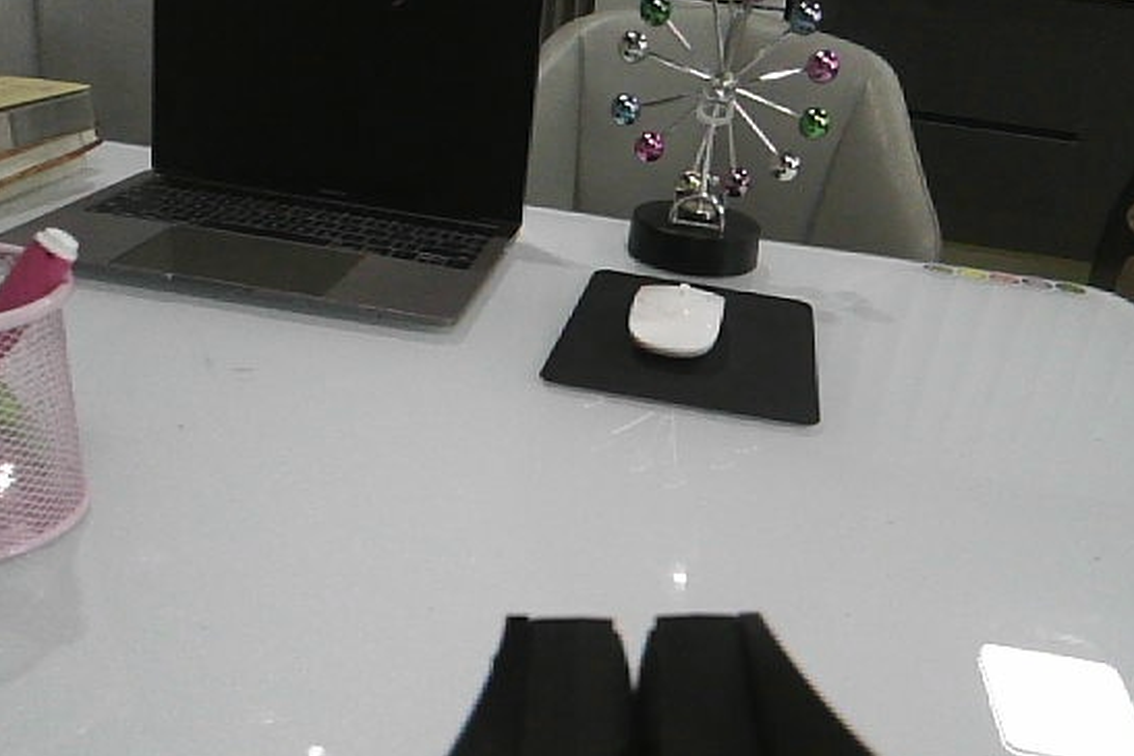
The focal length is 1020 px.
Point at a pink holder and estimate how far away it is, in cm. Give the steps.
Location: (13, 419)
Endpoints: (23, 247), (23, 554)
Size in the image = 554 - 247 = 307 px
Physical size ≈ 11.7 cm
Distance = focal length × physical size / size in the image = 1020 × 11.7 / 307 = 38.9 cm
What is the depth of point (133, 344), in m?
0.567
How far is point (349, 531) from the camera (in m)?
0.438
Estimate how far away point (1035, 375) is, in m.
0.691
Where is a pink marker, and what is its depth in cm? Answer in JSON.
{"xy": [25, 274], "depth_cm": 37.7}
